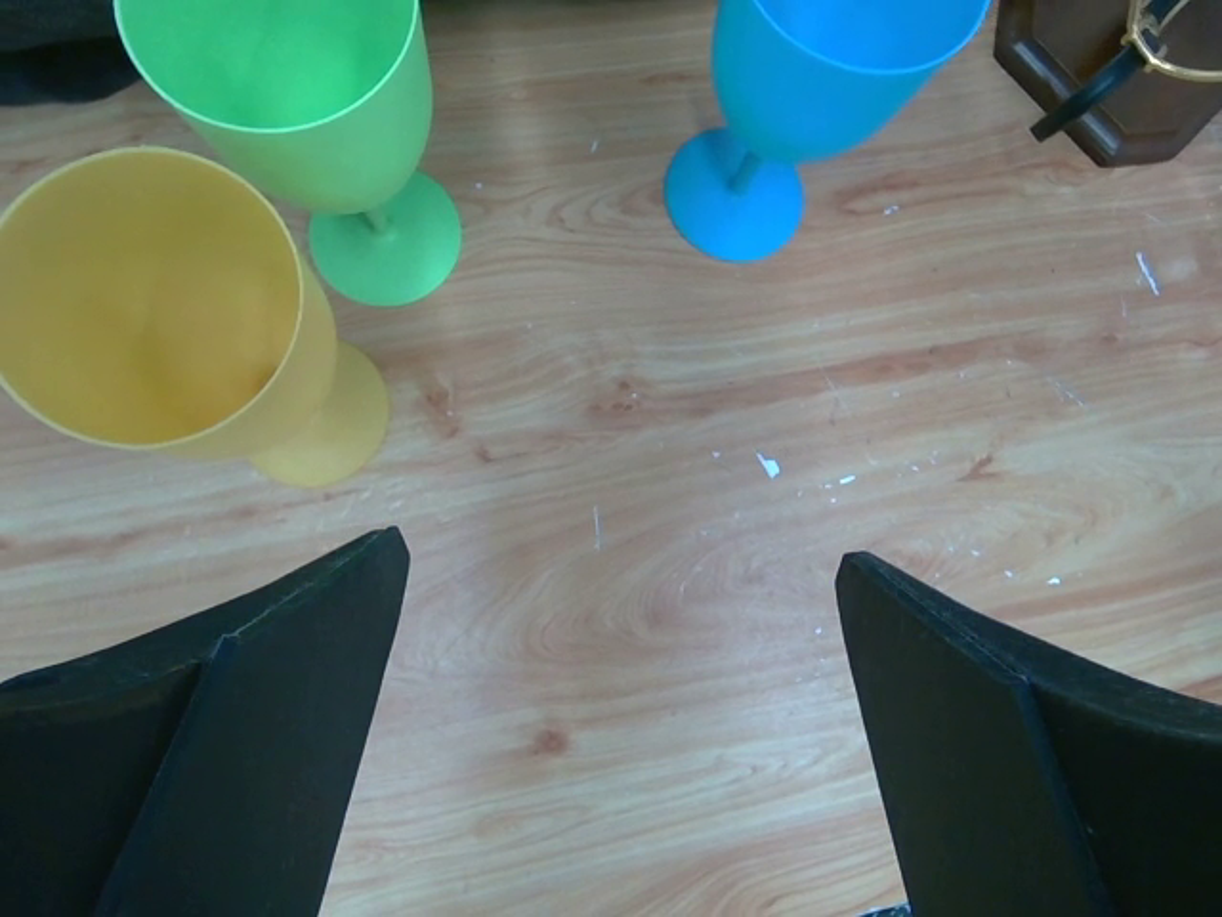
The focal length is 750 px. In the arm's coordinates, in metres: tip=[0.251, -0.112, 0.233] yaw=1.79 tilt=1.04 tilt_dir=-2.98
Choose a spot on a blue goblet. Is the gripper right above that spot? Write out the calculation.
Blue goblet: pixel (812, 75)
Going straight down, the gripper lands at: (575, 576)
Error right in the picture ≈ 0.064 m
Error up in the picture ≈ 0.158 m
Picture right, in the arm's axes = (cos(yaw), sin(yaw)) = (cos(1.79), sin(1.79)) = (-0.217, 0.976)
Picture up, in the arm's axes = (-sin(yaw), cos(yaw)) = (-0.976, -0.217)
Move = error right * picture right + error up * picture up = 0.064 * (-0.217, 0.976) + 0.158 * (-0.976, -0.217) = (-0.168, 0.028) m
Goal = tip + move = (0.251, -0.112) + (-0.168, 0.028) = (0.083, -0.084) m
Distance to move = sqrt((-0.168)^2 + 0.028^2) = 0.170 m
Lined up (within 0.02 m)? 0.170 >= 0.02, so no
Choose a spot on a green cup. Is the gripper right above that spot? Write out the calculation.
Green cup: pixel (308, 94)
Going straight down, the gripper lands at: (575, 576)
Error right in the picture ≈ -0.116 m
Error up in the picture ≈ 0.183 m
Picture right, in the arm's axes = (cos(yaw), sin(yaw)) = (cos(1.79), sin(1.79)) = (-0.217, 0.976)
Picture up, in the arm's axes = (-sin(yaw), cos(yaw)) = (-0.976, -0.217)
Move = error right * picture right + error up * picture up = -0.116 * (-0.217, 0.976) + 0.183 * (-0.976, -0.217) = (-0.153, -0.153) m
Goal = tip + move = (0.251, -0.112) + (-0.153, -0.153) = (0.098, -0.265) m
Distance to move = sqrt((-0.153)^2 + (-0.153)^2) = 0.216 m
Lined up (within 0.02 m)? 0.216 >= 0.02, so no
